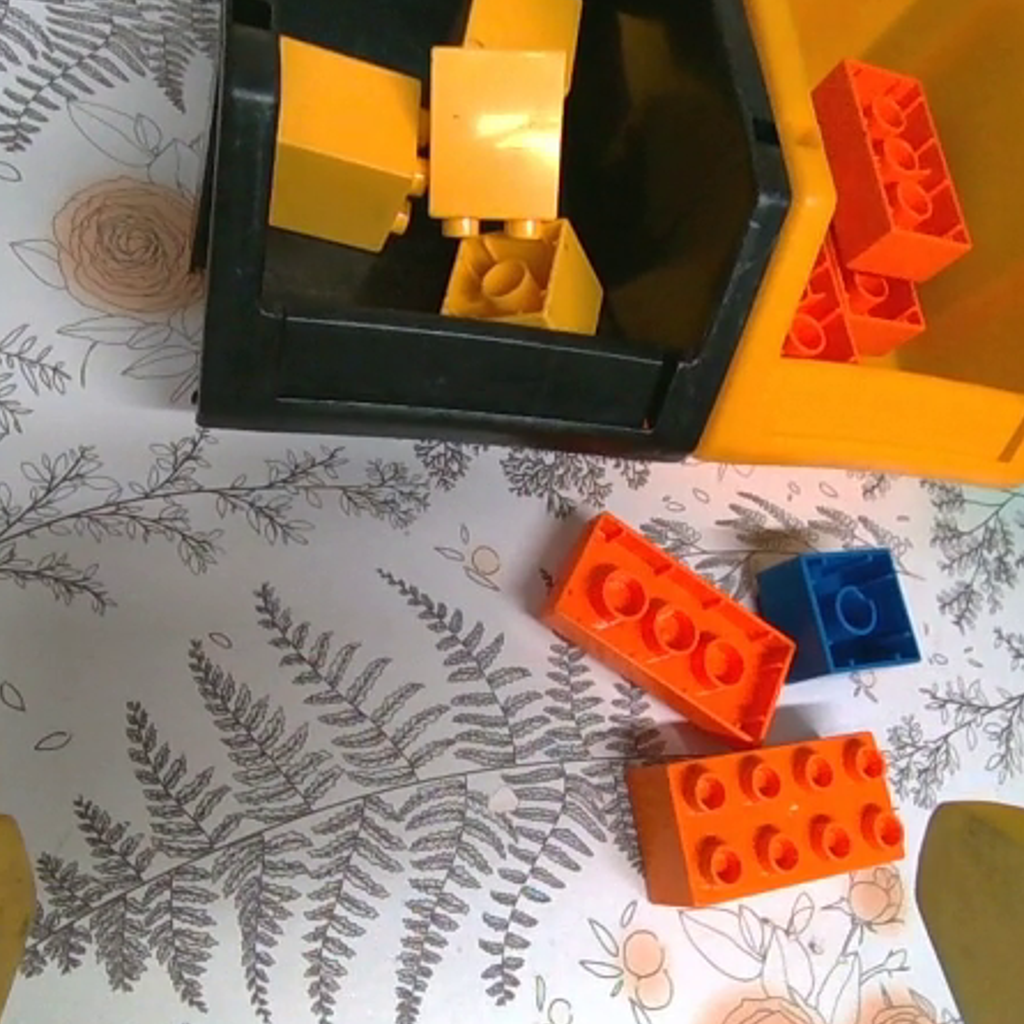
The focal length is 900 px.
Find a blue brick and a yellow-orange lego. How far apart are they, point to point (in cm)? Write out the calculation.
Blue brick: at (834, 601), depth ~ 23.4 cm
Yellow-orange lego: at (348, 169), depth ~ 21.5 cm
Gap in the image plane ~ 16.4 cm
Depth gap = 23.4 - 21.5 = 1.9 cm
Distance = sqrt(gap in the image plane**2 + depth gap**2) = sqrt(16.4**2 + 1.9**2) = 16.5 cm
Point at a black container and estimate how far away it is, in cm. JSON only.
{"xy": [327, 337], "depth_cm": 18.3}
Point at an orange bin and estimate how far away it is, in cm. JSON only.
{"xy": [979, 399], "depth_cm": 24.6}
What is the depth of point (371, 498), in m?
0.222
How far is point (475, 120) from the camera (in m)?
0.213
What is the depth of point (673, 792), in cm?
20.3
